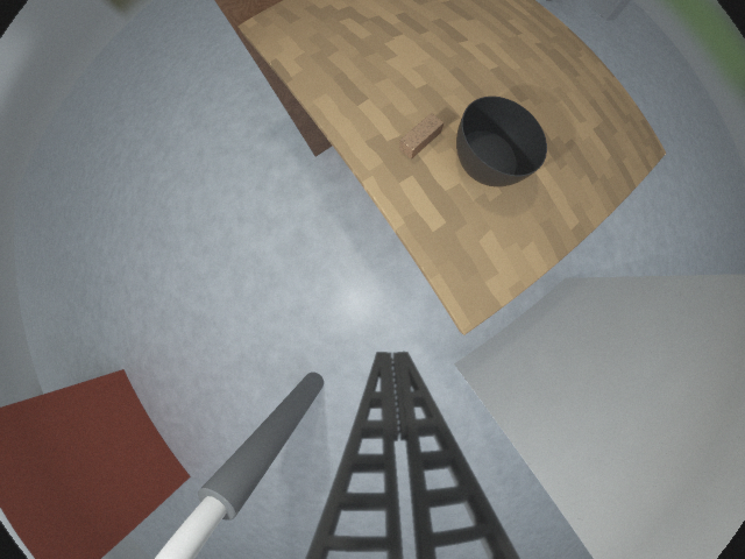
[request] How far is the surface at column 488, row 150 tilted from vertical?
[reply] about 90 degrees
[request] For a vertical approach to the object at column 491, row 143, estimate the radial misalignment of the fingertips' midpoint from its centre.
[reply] about 9.6 inches
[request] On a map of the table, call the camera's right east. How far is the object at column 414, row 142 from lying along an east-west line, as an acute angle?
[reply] about 45 degrees
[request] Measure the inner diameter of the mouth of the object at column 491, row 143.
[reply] about 4.3 inches
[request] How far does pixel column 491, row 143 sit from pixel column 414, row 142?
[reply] about 4.6 inches
